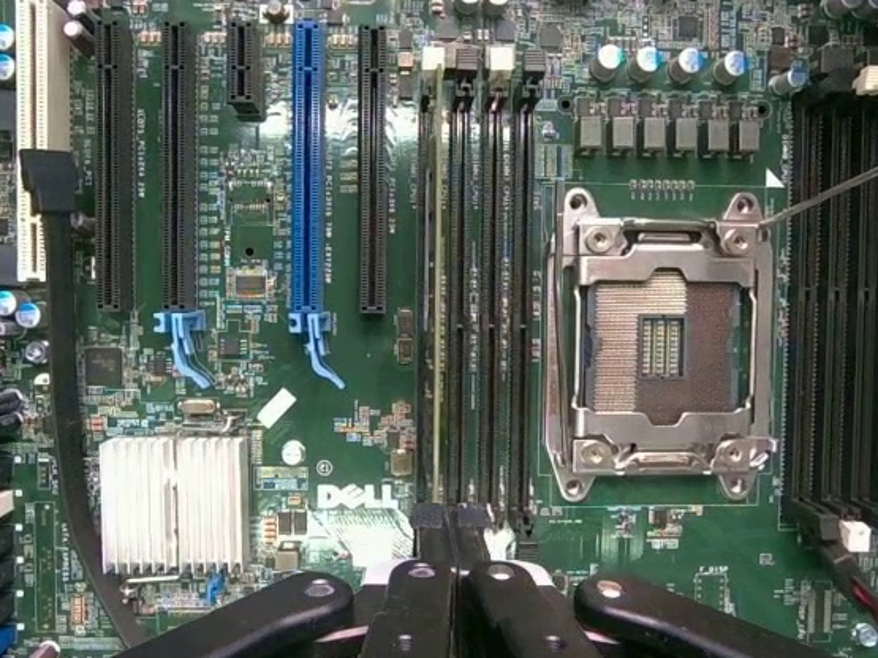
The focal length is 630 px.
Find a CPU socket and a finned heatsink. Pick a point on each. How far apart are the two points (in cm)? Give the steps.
CPU socket: at (665, 339), depth ≈ 20.5 cm
Finned heatsink: at (173, 503), depth ≈ 19.4 cm
Gap across the image ≈ 16.6 cm
Depth gap = 20.5 - 19.4 = 1.1 cm
Distance = sqrt(gap across the image^2 + depth gap^2) = sqrt(16.6^2 + 1.1^2) = 16.6 cm
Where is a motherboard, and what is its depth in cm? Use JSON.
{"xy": [366, 407], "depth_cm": 20.4}
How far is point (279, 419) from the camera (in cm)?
20.3
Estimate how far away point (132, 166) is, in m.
0.20
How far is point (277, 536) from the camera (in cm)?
20.4
